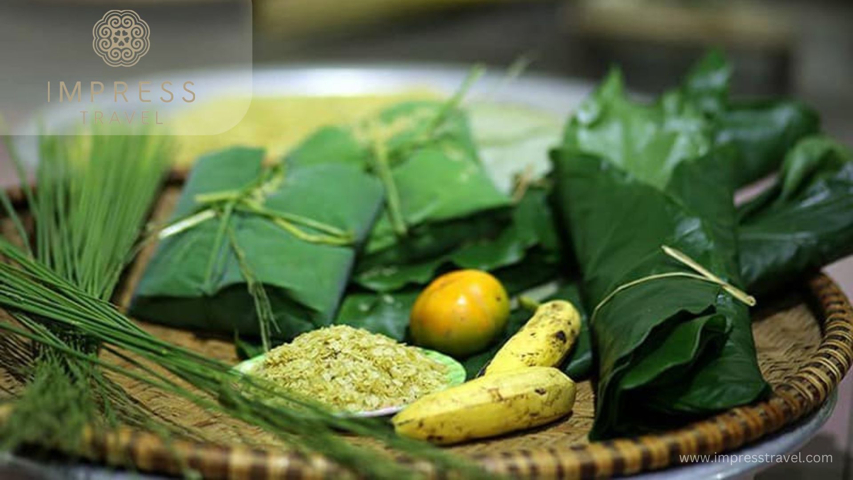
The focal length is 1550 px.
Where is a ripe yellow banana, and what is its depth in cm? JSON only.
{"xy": [489, 406], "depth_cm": 87.6}
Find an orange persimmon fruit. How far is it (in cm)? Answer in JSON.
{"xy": [460, 313], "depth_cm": 99.8}
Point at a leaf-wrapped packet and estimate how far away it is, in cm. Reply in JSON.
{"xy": [641, 283], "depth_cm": 95.9}
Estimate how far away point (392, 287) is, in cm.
109.5
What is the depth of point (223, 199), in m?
1.107
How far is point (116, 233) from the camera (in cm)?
110.6
